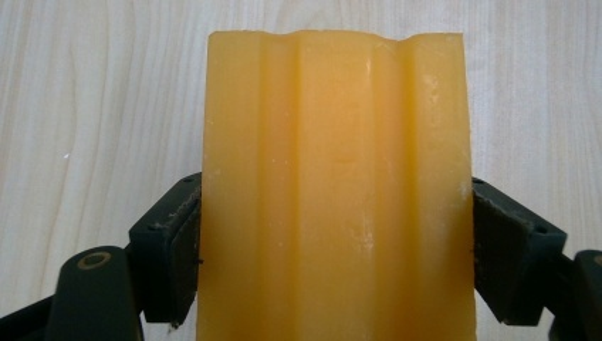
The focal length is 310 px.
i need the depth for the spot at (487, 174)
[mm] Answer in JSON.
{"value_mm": 165}
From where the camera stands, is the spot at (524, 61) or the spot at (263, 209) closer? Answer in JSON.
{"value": "spot at (263, 209)"}
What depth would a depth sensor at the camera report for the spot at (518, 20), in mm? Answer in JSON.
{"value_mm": 173}
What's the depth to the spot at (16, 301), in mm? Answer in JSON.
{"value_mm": 162}
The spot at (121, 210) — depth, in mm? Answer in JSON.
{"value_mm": 166}
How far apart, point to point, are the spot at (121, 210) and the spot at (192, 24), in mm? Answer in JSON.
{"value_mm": 112}
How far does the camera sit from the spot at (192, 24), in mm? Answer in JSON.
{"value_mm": 177}
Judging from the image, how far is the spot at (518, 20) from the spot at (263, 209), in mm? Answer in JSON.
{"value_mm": 192}
